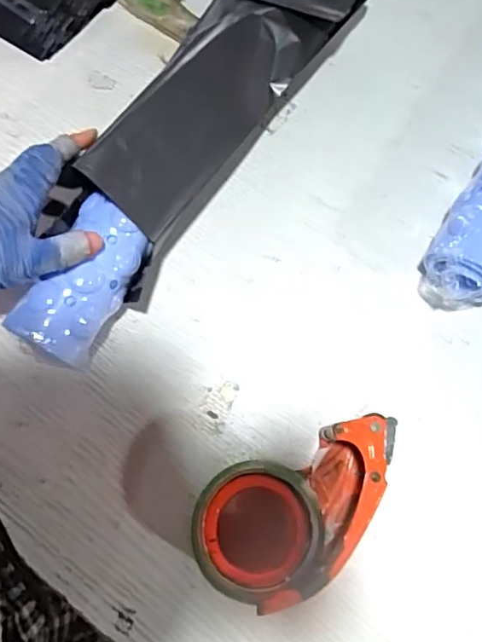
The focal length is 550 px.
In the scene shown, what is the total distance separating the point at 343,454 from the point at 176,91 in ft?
1.076

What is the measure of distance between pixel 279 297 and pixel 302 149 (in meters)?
0.155

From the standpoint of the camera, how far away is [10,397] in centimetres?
46.7

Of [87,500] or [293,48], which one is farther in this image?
[293,48]

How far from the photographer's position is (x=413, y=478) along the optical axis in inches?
17.26

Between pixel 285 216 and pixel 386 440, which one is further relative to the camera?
pixel 285 216

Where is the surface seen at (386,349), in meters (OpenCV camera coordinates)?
(0.125, 0.024, 0.467)

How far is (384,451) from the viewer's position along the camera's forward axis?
1.268 ft

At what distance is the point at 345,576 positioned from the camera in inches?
16.60

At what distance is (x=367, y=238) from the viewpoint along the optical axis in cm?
49.9

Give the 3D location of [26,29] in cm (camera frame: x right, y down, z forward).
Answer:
(-22.5, -30.9, 56.5)

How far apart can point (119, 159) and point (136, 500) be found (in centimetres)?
26.7

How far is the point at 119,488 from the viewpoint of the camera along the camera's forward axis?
441 millimetres

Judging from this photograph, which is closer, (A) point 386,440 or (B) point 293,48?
(A) point 386,440

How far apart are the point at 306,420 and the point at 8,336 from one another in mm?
265

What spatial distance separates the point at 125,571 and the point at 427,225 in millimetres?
385

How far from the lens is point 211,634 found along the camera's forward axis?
1.343ft

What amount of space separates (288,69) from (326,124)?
67 millimetres

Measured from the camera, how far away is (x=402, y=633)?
1.329 feet

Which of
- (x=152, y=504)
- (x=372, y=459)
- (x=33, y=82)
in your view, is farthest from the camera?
(x=33, y=82)

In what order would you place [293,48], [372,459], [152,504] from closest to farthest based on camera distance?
[372,459], [152,504], [293,48]

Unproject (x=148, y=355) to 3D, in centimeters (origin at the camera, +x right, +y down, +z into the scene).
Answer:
(-7.8, 2.8, 47.2)

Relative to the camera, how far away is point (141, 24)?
22.61 inches
